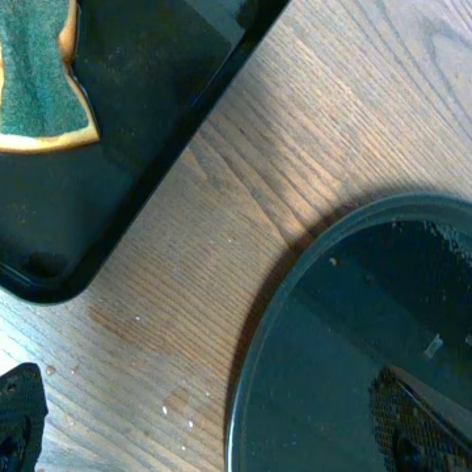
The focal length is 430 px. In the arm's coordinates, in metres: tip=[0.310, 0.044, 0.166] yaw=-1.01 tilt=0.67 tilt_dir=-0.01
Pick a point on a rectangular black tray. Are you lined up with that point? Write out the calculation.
Rectangular black tray: at (28, 215)
Spot straight below the gripper: (92, 318)
Offset right in the picture ≈ -0.038 m
Offset up in the picture ≈ 0.059 m
Picture right, in the arm's axes = (cos(yaw), sin(yaw)) = (cos(-1.01), sin(-1.01)) = (0.532, -0.847)
Picture up, in the arm's axes = (-sin(yaw), cos(yaw)) = (0.847, 0.532)
Move = offset right × picture right + offset up × picture up = -0.038 × (0.532, -0.847) + 0.059 × (0.847, 0.532) = (0.030, 0.064) m
Target = tip + move = (0.310, 0.044) + (0.030, 0.064) = (0.340, 0.108) m
Distance to move = √(0.030² + 0.064²) = 0.071 m
Lined up (within 0.02 m)? 0.071 ≥ 0.02, so no
